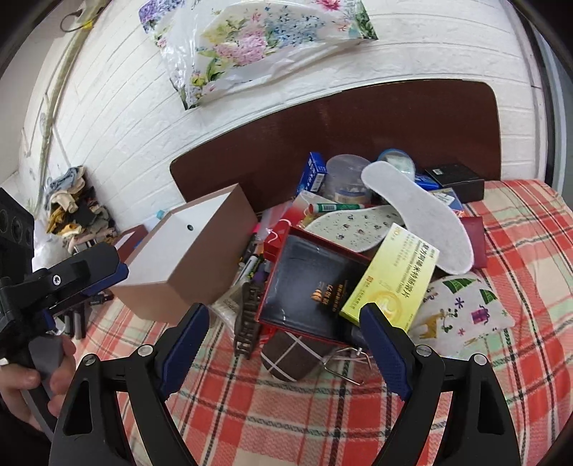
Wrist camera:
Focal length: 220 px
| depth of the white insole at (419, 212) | 25 cm. |
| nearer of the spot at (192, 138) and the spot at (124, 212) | The spot at (192, 138). |
